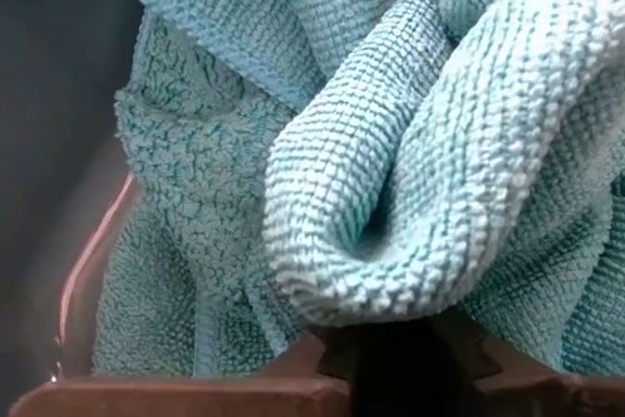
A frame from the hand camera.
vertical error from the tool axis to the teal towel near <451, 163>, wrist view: 1.7 inches up
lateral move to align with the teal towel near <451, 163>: 0.3 inches right
